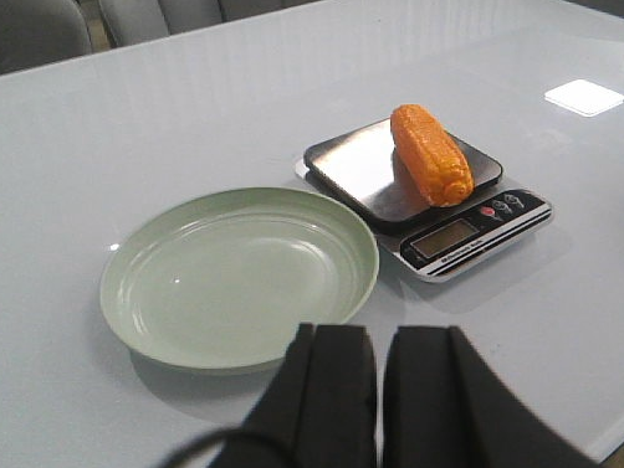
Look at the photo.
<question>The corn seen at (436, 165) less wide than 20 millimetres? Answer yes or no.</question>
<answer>No.</answer>
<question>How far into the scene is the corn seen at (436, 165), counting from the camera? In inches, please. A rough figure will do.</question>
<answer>18</answer>
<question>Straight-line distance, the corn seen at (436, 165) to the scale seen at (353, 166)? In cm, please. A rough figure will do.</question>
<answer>9</answer>
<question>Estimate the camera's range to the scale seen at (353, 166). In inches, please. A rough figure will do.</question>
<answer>21</answer>
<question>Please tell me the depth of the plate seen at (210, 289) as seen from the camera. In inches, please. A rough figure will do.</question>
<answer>18</answer>
